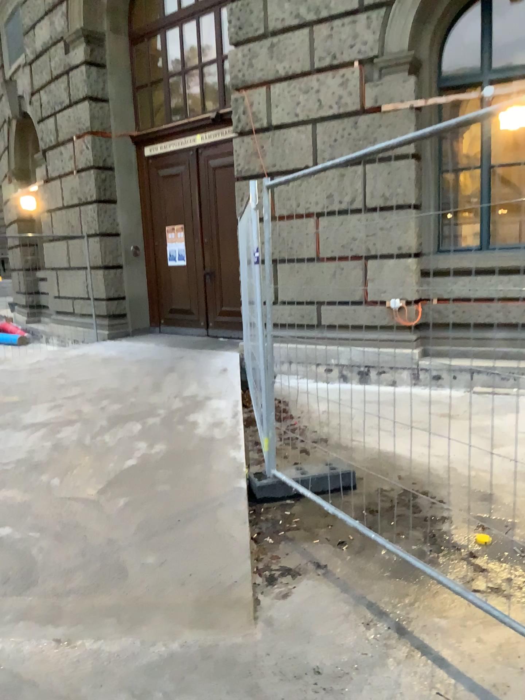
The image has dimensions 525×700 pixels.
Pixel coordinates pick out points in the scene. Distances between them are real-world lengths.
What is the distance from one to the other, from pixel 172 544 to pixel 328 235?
1.77 metres

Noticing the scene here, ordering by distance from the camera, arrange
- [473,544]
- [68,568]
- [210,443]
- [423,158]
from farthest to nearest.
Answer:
[210,443], [473,544], [68,568], [423,158]

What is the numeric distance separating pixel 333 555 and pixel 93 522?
1.33m

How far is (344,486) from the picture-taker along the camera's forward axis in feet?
10.6

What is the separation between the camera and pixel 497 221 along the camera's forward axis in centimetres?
202

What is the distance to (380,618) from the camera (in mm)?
2389

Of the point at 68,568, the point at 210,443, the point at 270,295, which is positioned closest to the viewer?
the point at 68,568

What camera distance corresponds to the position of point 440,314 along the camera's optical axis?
2.31 meters

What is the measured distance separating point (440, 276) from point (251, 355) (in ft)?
5.52

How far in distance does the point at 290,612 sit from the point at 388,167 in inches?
76.0

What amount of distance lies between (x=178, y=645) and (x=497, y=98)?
2294 mm

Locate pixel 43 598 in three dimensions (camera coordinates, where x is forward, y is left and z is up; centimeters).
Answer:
(254, 95, -112)

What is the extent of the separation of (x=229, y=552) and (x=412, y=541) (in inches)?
35.4

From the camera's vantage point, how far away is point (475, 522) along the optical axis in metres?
3.19

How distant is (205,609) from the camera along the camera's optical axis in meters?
2.45

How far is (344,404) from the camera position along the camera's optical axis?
296 centimetres

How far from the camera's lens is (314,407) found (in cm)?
321

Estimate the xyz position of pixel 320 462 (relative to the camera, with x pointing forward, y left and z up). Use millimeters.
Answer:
(3678, -371, -759)

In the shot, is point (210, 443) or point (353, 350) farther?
point (210, 443)

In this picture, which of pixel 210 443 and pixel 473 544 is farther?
pixel 210 443

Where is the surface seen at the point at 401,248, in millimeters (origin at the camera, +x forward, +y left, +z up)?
(2459, -596, 396)

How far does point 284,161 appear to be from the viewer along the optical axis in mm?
3268
